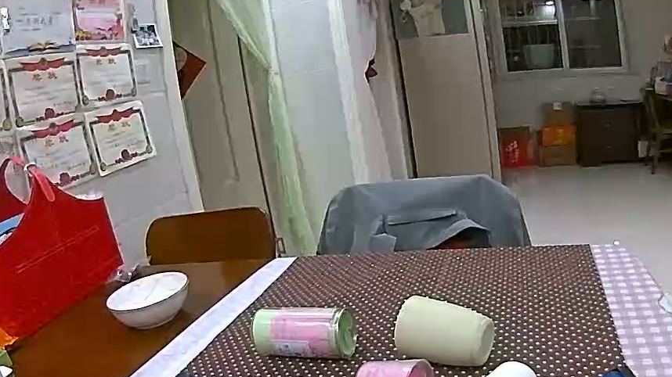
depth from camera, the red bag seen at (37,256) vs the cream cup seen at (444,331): farther
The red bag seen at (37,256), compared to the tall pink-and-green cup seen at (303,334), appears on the left side in the image.
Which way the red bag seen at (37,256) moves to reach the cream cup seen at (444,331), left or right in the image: right.
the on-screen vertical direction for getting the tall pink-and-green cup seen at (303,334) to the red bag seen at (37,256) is up
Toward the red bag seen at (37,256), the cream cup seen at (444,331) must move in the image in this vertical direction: up.
